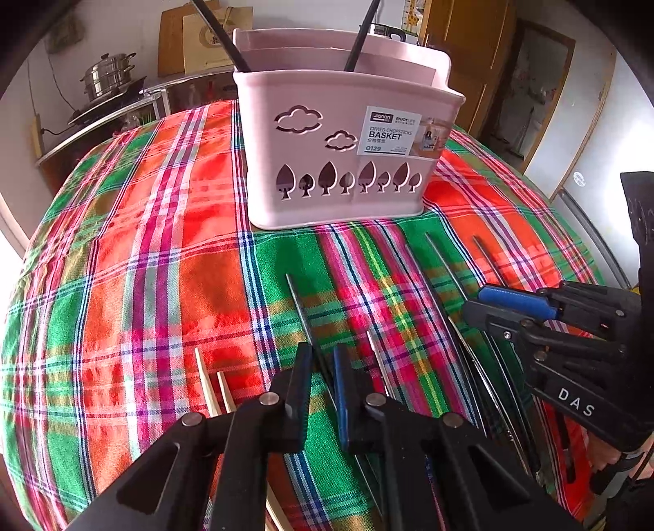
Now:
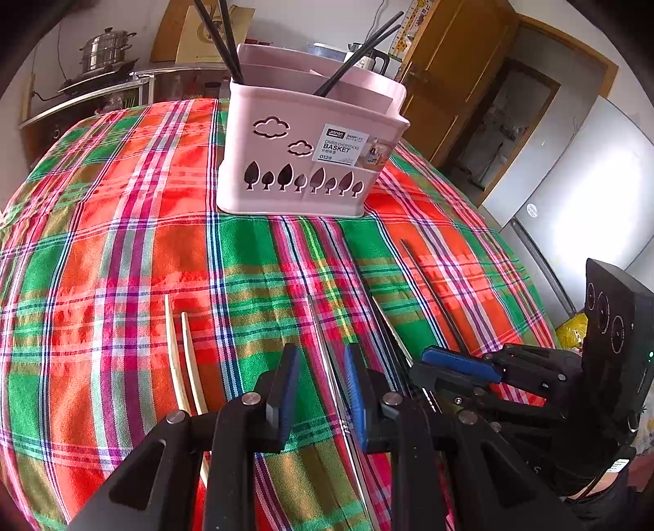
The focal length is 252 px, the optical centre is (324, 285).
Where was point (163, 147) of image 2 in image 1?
[180, 161]
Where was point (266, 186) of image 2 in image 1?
[305, 192]
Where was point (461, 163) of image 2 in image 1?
[497, 133]
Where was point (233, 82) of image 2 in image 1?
[237, 71]
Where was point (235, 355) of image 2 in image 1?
hidden
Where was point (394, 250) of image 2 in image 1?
[464, 252]
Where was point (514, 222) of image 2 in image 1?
[562, 193]
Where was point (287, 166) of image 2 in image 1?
[328, 164]
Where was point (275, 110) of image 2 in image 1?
[299, 97]
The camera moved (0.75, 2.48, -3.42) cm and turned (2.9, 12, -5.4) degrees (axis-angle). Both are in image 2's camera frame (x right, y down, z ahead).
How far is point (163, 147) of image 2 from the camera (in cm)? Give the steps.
Match in image 1: (180, 161)
Lens distortion: too large to triangulate
Depth ≈ 22.6 cm
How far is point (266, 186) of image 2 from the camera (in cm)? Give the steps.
Match in image 1: (305, 192)
Lens distortion: too large to triangulate
Depth ≈ 19.3 cm
